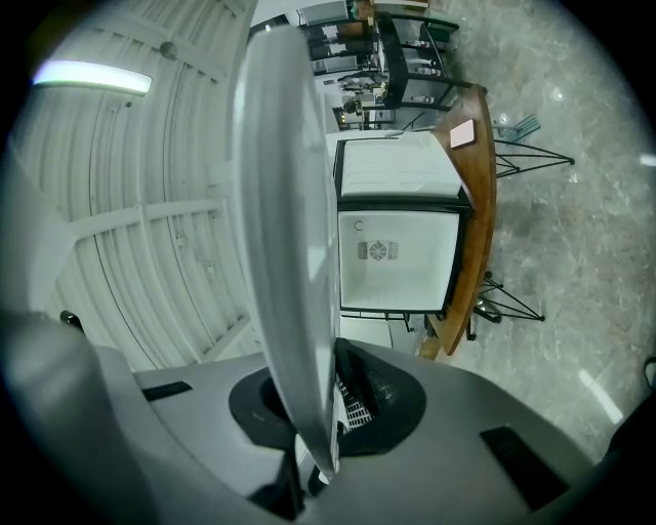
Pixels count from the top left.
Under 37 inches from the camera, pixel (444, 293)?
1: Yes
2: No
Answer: 1: Yes
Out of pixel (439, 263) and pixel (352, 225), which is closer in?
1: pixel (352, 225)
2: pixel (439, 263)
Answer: 2: pixel (439, 263)
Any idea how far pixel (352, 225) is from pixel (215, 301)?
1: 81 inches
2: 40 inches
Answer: 1: 81 inches
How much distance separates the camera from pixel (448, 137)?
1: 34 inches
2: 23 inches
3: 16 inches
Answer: 3: 16 inches
